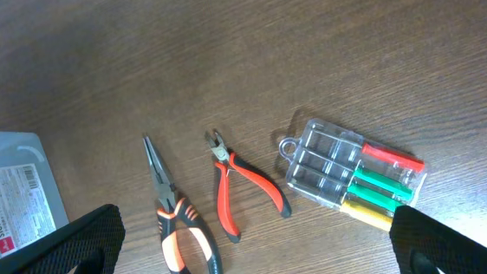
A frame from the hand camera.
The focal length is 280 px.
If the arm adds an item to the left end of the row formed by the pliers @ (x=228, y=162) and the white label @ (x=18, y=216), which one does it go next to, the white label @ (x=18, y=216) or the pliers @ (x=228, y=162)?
the white label
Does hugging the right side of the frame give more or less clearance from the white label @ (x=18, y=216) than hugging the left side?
more
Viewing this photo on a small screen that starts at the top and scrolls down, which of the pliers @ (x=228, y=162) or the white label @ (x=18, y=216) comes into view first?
the pliers
